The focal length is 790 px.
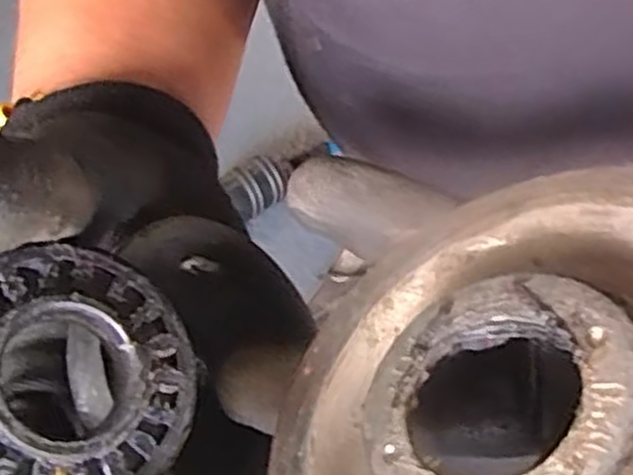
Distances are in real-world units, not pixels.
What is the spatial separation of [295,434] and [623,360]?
0.068 meters

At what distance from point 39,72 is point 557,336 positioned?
0.184 metres

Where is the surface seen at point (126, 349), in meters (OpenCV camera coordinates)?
(-0.033, 0.020, 0.134)

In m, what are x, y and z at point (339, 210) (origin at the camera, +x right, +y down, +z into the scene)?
(0.004, -0.005, 0.170)

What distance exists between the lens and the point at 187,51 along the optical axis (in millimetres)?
266

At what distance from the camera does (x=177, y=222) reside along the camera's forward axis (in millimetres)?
188

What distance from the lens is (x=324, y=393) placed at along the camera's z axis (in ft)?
0.544

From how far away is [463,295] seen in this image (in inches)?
5.67

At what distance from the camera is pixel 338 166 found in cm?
17.0

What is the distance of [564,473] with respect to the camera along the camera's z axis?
4.54 inches

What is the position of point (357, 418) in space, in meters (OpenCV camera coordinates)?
(0.008, 0.038, 0.165)

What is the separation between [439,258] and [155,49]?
136 millimetres

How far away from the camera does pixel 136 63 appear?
0.253 m

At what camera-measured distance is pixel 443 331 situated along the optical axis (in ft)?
0.467

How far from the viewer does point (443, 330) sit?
142 millimetres

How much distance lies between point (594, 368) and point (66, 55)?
18.8 centimetres
